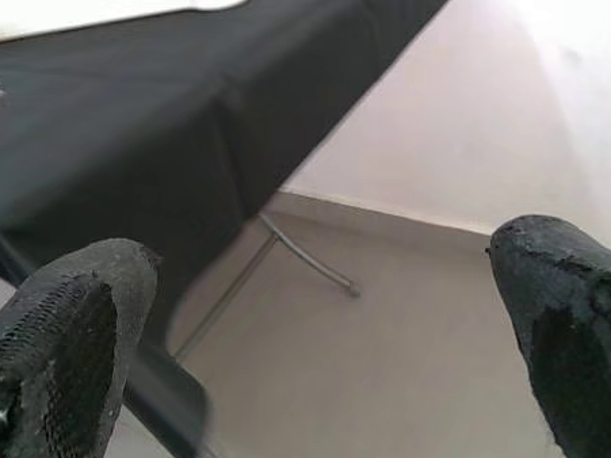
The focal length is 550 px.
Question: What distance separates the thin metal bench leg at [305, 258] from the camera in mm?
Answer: 1005 millimetres.

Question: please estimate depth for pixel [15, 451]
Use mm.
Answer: 61 millimetres.

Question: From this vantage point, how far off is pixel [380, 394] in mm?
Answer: 863 millimetres.

